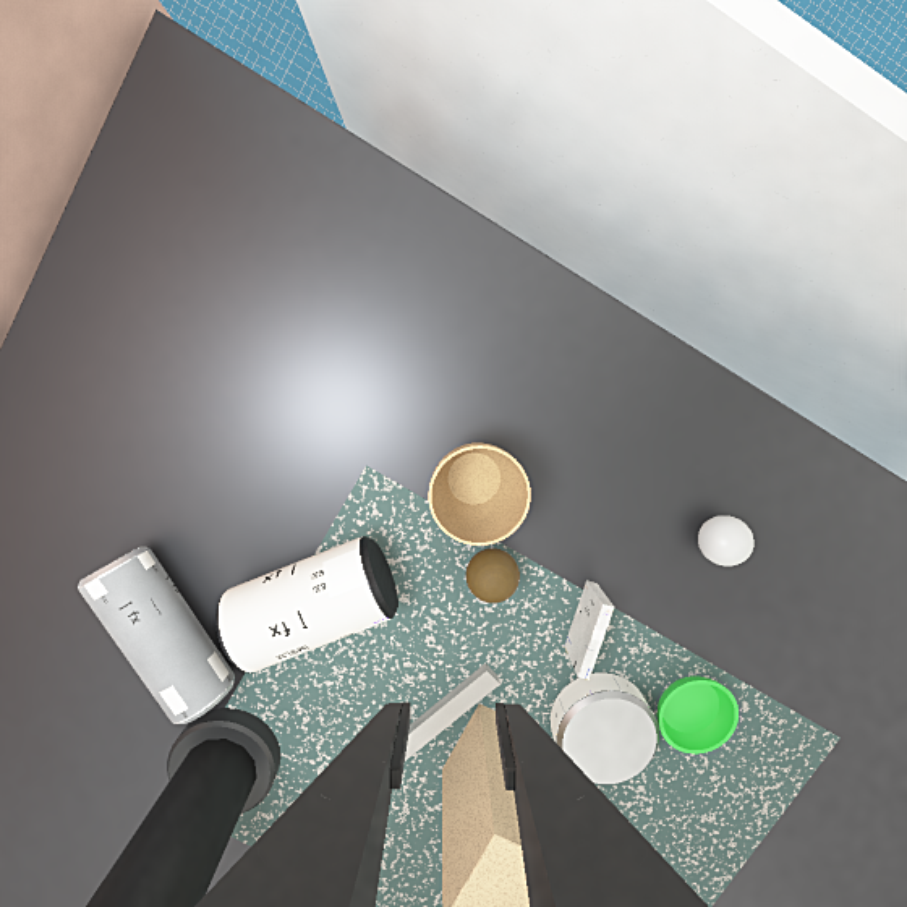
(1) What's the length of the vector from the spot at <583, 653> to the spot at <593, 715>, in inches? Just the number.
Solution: 2.4
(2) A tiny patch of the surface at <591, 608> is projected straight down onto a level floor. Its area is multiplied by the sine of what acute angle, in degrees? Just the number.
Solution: 0
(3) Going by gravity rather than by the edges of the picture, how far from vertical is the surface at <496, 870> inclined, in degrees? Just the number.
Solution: 90
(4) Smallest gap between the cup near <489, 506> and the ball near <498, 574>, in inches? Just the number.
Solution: 0.9
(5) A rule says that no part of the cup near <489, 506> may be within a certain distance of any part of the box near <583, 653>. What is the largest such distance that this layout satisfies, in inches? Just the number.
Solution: 3.7
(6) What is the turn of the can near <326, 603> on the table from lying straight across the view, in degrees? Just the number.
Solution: 22
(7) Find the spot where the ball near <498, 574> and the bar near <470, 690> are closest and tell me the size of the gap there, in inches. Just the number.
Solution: 2.6
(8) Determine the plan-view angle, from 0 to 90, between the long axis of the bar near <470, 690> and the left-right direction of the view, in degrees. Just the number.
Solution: 41
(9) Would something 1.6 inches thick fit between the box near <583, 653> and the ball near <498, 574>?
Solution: yes
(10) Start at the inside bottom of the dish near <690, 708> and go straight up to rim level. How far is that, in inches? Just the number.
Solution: 0.6
